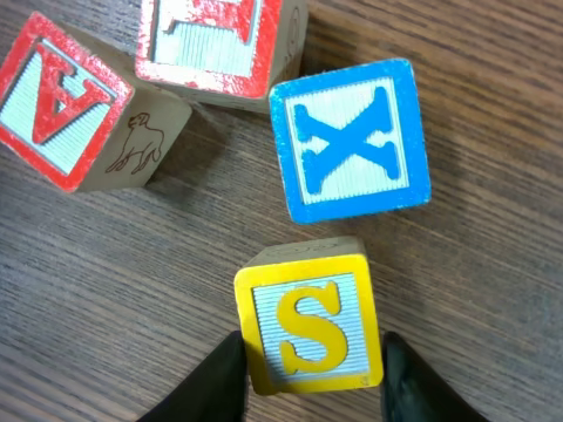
[request] Determine whether the spot at (384, 258) is positioned farther from the camera than the spot at (260, 375).
[reply] Yep
[request] Looking at this photo, is the spot at (526, 49) or the spot at (148, 346) farther from where the picture was taken?
[reply] The spot at (148, 346)
[request] How far does the spot at (357, 265) lie from the point of view of this shot? (Unit: cm)
[reply] 8.1 cm
[request] Which of these two is further from the camera: the spot at (31, 346), the spot at (136, 129)?
[reply] The spot at (31, 346)
[request] how far is it the spot at (384, 258) to the spot at (260, 375)
(Unit: cm)
[reply] 4.7 cm
